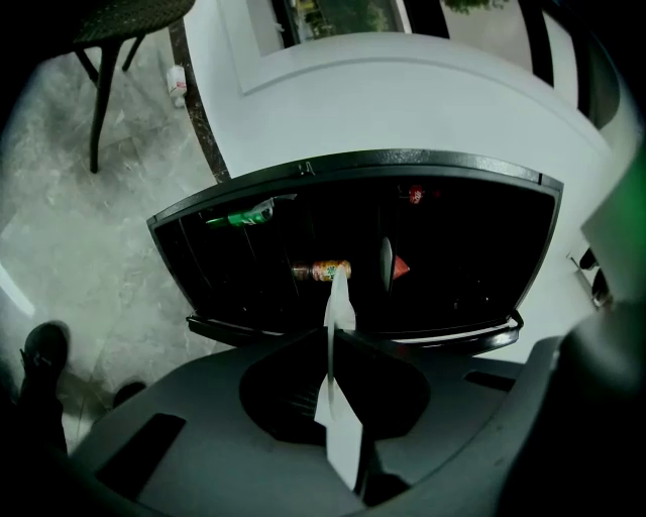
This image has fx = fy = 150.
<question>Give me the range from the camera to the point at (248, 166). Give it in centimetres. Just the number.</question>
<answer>48.4</answer>
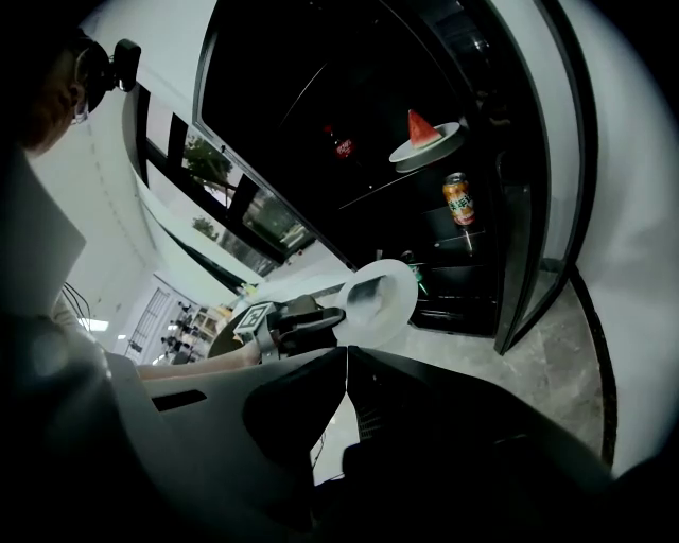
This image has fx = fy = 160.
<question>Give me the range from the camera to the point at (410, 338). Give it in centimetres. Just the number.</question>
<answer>71.8</answer>
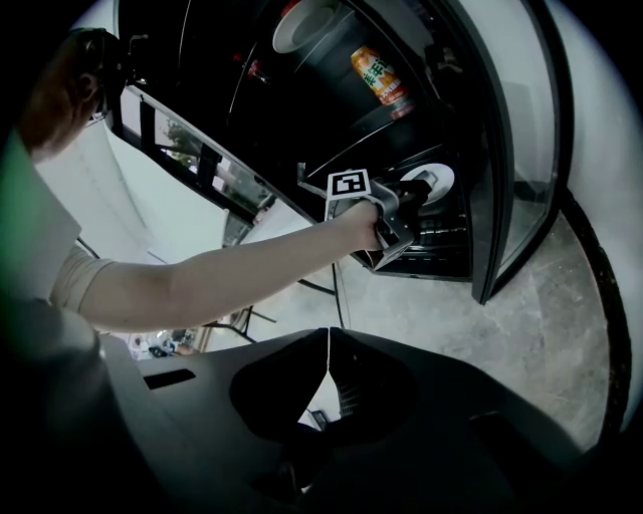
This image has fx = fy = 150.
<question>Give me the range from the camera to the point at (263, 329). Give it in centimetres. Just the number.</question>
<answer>111.8</answer>
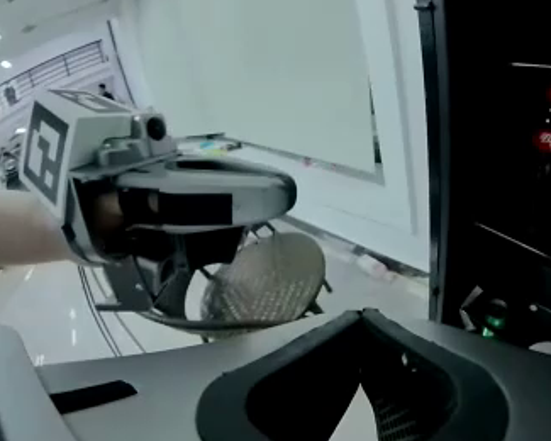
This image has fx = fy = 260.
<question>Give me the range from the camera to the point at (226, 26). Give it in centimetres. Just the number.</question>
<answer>123.0</answer>
